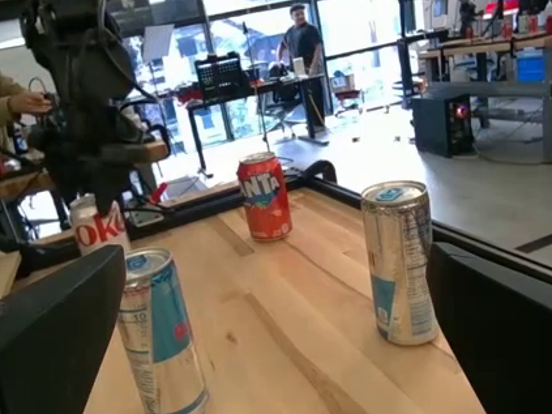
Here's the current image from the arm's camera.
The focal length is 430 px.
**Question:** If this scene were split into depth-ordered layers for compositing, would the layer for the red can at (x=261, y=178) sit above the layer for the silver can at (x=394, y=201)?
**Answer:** no

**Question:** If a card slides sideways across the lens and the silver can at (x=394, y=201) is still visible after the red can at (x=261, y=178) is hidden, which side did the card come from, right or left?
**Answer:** left

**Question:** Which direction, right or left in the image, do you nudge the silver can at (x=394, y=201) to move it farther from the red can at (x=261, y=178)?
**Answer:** right

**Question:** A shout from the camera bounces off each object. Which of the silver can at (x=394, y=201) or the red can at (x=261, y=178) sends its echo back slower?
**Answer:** the red can

